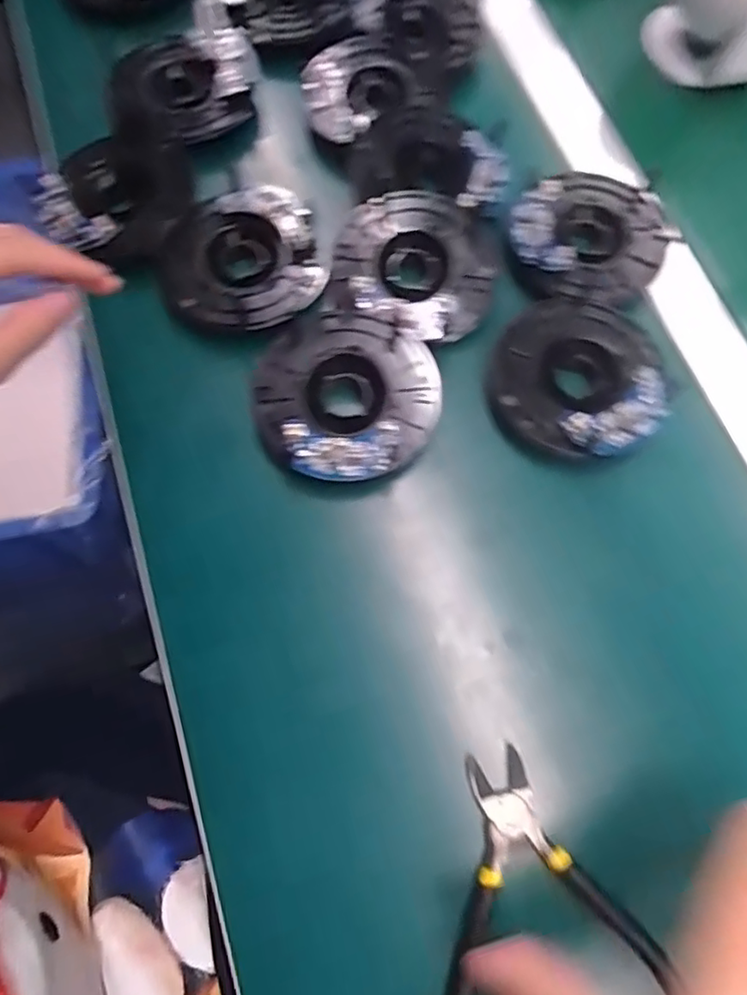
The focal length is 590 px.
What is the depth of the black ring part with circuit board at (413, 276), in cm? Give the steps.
Opposite edges: (331, 266), (498, 266)
Real size ≈ 10.3 cm
Size in pixels = 498 - 331 = 167 px
Depth = focal length · real size / size in pixels = 590 · 10.3 / 167 = 36.4 cm
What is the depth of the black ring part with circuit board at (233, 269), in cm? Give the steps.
Opposite edges: (159, 272), (328, 272)
Real size ≈ 10.5 cm
Size in pixels = 328 - 159 = 169 px
Depth = focal length · real size / size in pixels = 590 · 10.5 / 169 = 36.7 cm
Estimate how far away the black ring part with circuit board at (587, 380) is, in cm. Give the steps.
Opposite edges: (485, 380), (666, 380)
Real size ≈ 10.6 cm
Size in pixels = 666 - 485 = 181 px
Depth = focal length · real size / size in pixels = 590 · 10.6 / 181 = 34.6 cm
